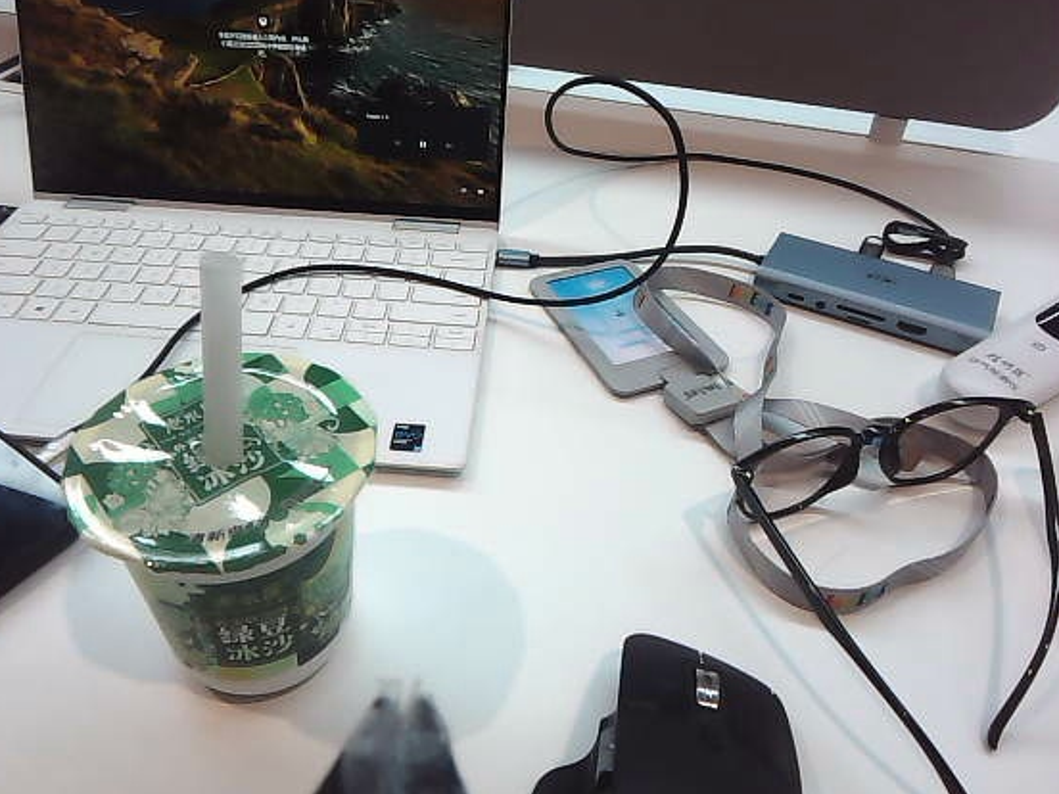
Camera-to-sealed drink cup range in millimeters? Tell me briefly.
The depth of the sealed drink cup is 236 mm.
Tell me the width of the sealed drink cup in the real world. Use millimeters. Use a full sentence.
From the image, the width of the sealed drink cup is estimated at 84 mm.
